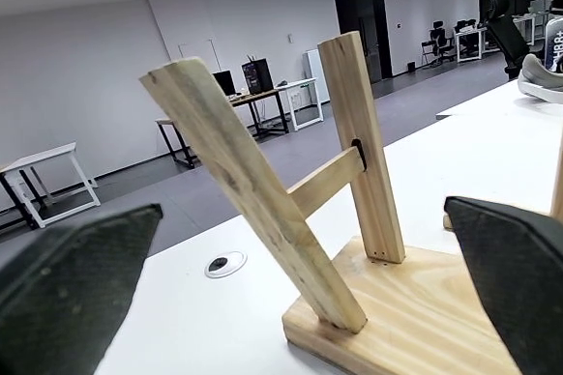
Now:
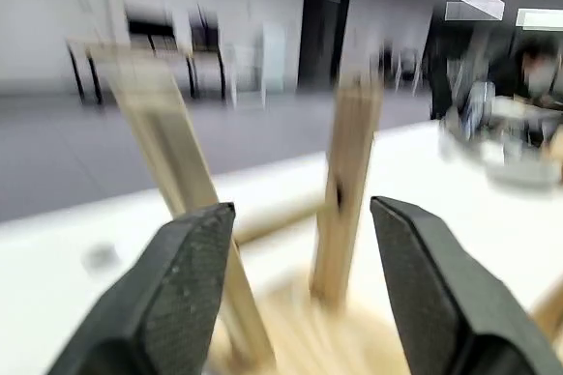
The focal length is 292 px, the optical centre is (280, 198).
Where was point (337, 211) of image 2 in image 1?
moved
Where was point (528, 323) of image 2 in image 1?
on the gripper
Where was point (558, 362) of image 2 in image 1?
on the gripper
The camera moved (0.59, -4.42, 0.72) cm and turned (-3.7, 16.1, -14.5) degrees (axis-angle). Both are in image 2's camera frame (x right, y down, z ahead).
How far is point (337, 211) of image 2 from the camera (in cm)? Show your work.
Same point in image 1: it moved, so can't triangulate
Depth by eye ≈ 25.1 cm
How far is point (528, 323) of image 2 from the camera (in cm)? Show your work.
Same point in image 1: it moves with the camera, so can't triangulate
Depth by eye ≈ 5.2 cm
